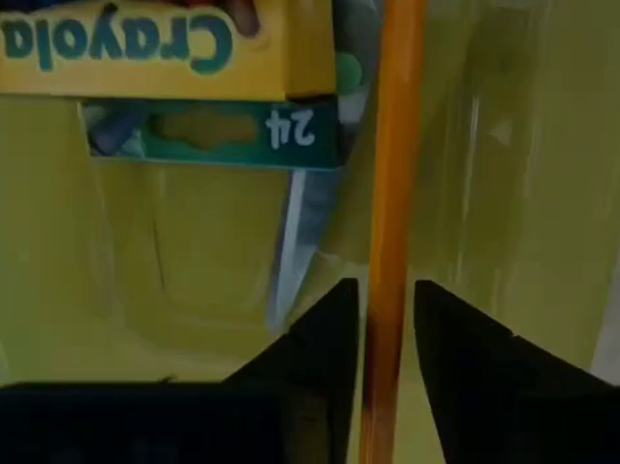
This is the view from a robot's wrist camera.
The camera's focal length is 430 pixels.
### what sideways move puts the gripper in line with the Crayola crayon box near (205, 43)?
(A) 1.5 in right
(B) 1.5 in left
B

